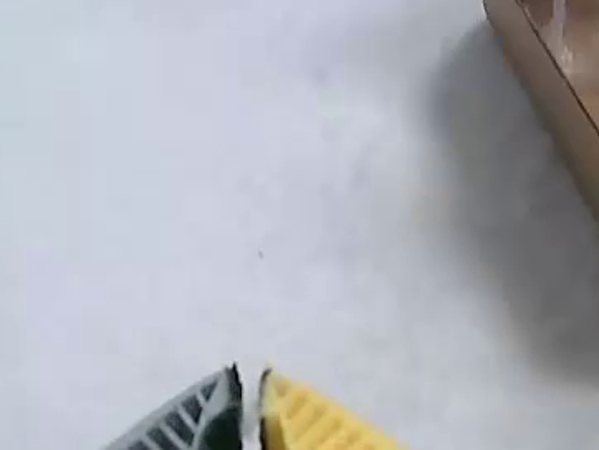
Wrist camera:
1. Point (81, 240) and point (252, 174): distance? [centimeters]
Close to 6.7 cm.
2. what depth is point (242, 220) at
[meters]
Roughly 0.255 m from the viewpoint.
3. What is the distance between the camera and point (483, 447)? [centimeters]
19.8 cm from the camera.
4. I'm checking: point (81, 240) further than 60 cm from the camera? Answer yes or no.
No.
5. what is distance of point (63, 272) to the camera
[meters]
The camera is 0.265 m from point (63, 272).
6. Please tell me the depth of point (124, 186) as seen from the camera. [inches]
Around 10.9 in.
